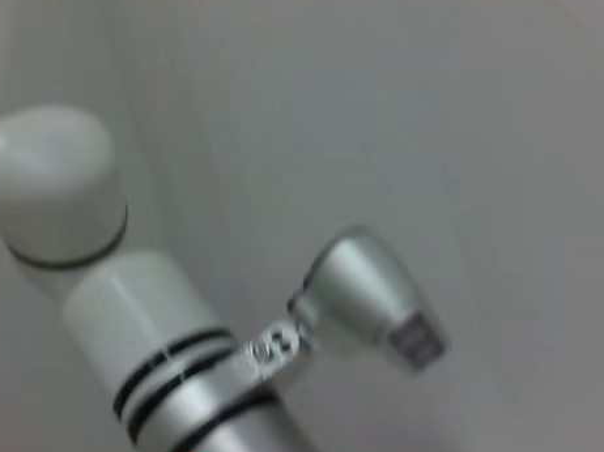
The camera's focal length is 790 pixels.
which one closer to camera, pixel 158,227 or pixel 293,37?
pixel 293,37
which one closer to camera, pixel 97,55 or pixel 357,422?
pixel 357,422
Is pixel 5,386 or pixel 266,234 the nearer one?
pixel 266,234
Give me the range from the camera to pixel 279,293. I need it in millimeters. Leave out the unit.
1031
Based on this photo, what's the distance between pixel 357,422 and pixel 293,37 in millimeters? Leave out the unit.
456
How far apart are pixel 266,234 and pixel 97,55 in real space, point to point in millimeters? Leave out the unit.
409
